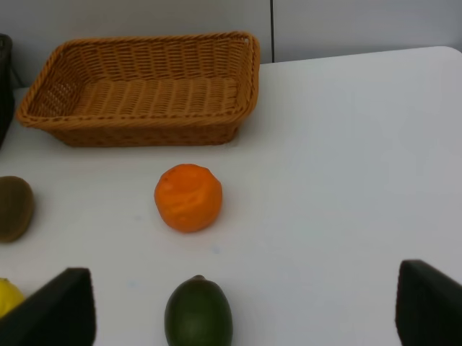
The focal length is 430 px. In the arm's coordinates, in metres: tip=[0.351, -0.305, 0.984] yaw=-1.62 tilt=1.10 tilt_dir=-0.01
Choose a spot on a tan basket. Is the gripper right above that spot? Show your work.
Tan basket: at (137, 133)
Going straight down, the gripper lands: below the picture
Offset right in the picture ≈ -0.138 m
Offset up in the picture ≈ 0.333 m
Picture right, in the arm's axes = (cos(yaw), sin(yaw)) = (cos(-1.62), sin(-1.62)) = (-0.049, -0.999)
Picture up, in the arm's axes = (-sin(yaw), cos(yaw)) = (0.999, -0.049)
Move = offset right × picture right + offset up × picture up = -0.138 × (-0.049, -0.999) + 0.333 × (0.999, -0.049) = (0.339, 0.122) m
New position = tip + move = (0.351, -0.305) + (0.339, 0.122) = (0.690, -0.183) m
Distance to move = √(0.339² + 0.122²) = 0.360 m
Lined up (within 0.02 m)? 0.360 ≥ 0.02, so no
